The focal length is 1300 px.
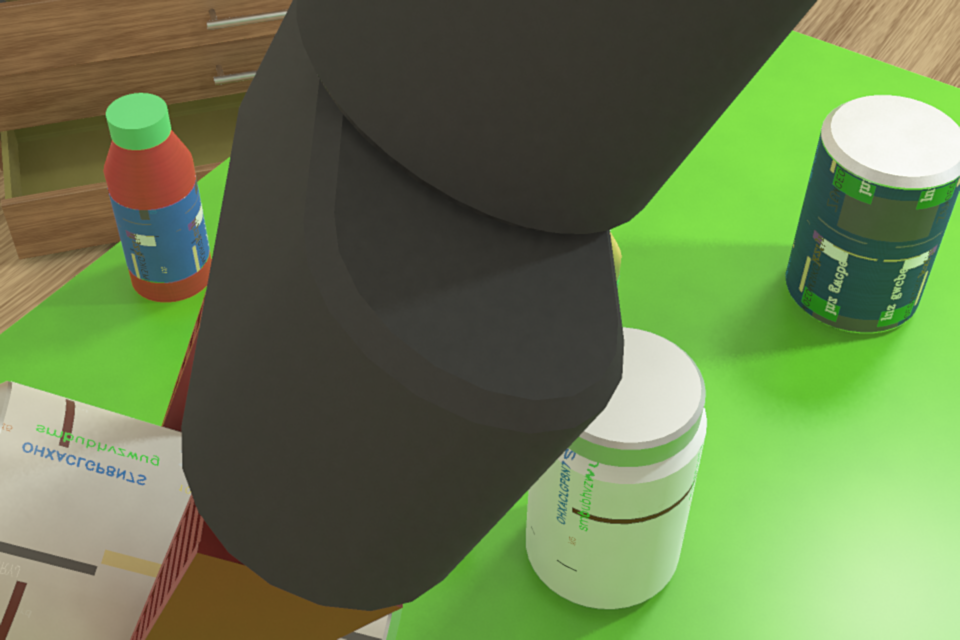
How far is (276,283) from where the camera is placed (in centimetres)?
19.3

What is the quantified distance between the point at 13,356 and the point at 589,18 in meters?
0.579

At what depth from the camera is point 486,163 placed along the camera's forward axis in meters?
0.193

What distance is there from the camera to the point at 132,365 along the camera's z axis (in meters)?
0.685

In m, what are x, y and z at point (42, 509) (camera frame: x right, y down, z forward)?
(-0.098, 0.043, 0.292)

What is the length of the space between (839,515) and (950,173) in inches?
6.89

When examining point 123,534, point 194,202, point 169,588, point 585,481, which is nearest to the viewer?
point 169,588

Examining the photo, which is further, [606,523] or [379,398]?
[606,523]

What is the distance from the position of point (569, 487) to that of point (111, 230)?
1272mm

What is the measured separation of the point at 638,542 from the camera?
0.543m

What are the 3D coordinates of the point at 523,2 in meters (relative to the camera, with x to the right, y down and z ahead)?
(0.006, -0.043, 0.176)

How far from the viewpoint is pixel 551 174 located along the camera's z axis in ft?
0.640

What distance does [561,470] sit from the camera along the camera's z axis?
0.523 metres

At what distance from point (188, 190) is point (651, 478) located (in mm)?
304

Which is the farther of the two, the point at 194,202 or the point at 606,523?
the point at 194,202

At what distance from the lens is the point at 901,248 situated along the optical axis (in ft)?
2.156

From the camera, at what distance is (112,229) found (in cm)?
167.5
